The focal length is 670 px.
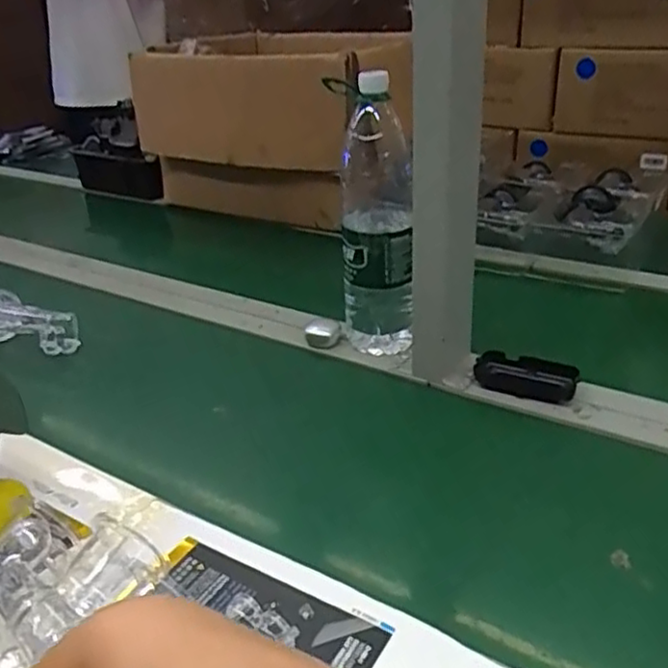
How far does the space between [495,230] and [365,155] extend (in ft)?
1.229

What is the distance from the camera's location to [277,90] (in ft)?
3.402

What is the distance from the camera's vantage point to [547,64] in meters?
1.702

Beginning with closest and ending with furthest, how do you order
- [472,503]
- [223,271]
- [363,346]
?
[363,346] < [472,503] < [223,271]

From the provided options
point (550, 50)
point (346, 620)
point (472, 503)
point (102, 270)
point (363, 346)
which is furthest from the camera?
point (550, 50)

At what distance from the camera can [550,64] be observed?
1.698 m

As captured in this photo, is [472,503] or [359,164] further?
[472,503]

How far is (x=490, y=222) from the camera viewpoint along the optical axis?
1.024 meters

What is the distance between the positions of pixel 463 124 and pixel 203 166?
783 millimetres

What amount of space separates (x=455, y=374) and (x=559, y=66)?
1.231m

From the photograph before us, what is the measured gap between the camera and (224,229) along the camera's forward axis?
1.334 metres

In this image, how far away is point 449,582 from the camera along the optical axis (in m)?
1.034

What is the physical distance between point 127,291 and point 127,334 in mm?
206

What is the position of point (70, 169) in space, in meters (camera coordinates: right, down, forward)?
(-0.716, -0.446, 1.821)

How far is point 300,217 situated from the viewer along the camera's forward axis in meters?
1.264

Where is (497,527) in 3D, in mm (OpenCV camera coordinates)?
(242, 288, 993)

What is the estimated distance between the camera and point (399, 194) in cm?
79.9

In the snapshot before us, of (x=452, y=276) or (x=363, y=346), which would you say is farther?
(x=363, y=346)

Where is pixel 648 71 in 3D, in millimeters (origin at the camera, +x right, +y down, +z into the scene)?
(759, -634, 1617)

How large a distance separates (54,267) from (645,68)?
1.420 m

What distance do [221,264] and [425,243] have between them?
66.1 centimetres

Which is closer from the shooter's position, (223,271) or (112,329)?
(112,329)

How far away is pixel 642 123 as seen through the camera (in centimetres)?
166.4
